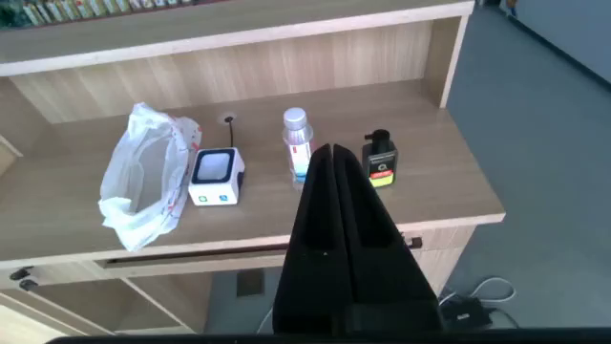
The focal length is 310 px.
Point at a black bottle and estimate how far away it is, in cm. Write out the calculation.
Position in the image: (380, 162)
Edges: (362, 158), (396, 158)
Span in pixels = 396 − 362 = 34 px
Actual span ≈ 6.7 cm
Distance = focal length × actual span / span in pixels = 310 × 6.7 / 34 = 61.1 cm
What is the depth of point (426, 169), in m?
0.674
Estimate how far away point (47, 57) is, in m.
0.640
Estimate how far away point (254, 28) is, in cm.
61.6
